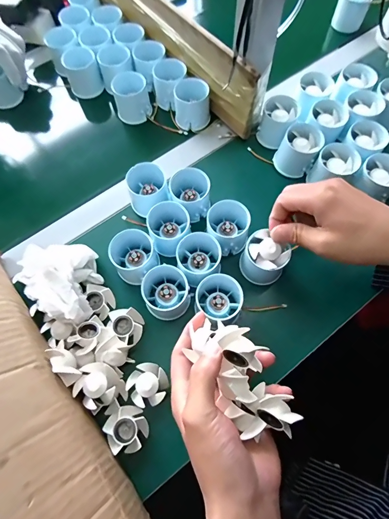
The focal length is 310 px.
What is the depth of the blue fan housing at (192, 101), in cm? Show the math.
Edges: (191, 77), (193, 132)
True size ~ 8.4 cm
Size in the image = sqrt((193 - 191)**2 + (132 - 77)**2) = 55 px
Depth = focal length * true size / size in the image = 310 * 8.4 / 55 = 47.3 cm
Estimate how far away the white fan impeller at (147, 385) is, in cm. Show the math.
Edges: (144, 362), (144, 408)
True size ~ 5.0 cm
Size in the image = 408 - 362 = 46 px
Depth = focal length * true size / size in the image = 310 * 5.0 / 46 = 33.7 cm
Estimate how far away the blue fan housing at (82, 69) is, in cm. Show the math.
Edges: (73, 46), (92, 98)
True size ~ 9.1 cm
Size in the image = sqrt((92 - 73)**2 + (98 - 46)**2) = 55 px
Depth = focal length * true size / size in the image = 310 * 9.1 / 55 = 51.3 cm
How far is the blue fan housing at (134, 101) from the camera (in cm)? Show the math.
Edges: (125, 71), (137, 124)
True size ~ 8.5 cm
Size in the image = sqrt((137 - 125)**2 + (124 - 71)**2) = 54 px
Depth = focal length * true size / size in the image = 310 * 8.5 / 54 = 48.8 cm
